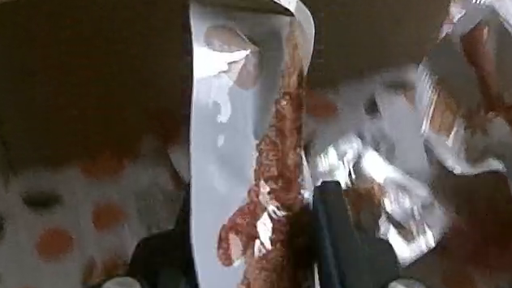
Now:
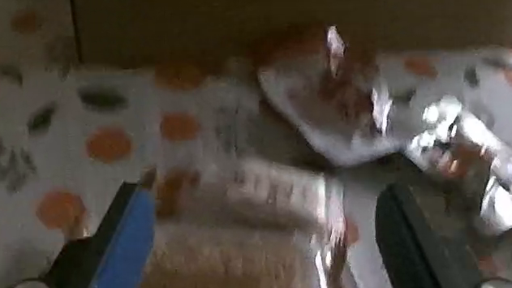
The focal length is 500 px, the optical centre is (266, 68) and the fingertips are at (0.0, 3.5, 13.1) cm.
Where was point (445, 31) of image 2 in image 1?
[343, 61]
